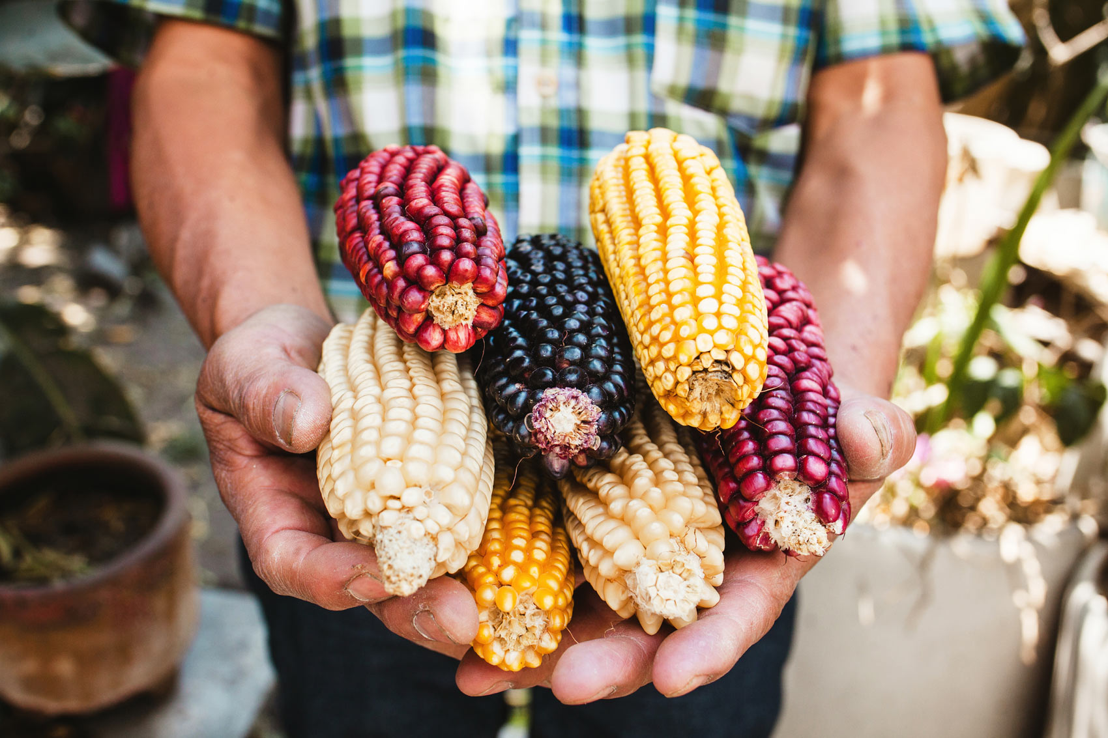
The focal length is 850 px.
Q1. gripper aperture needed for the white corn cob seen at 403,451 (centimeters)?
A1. Close to 5.5 centimetres.

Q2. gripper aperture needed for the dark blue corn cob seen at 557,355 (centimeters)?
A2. Best guess: 5.1 centimetres.

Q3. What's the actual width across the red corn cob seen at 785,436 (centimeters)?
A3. Around 4.5 centimetres, I'd say.

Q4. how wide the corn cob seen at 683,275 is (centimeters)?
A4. Just about 4.9 centimetres.

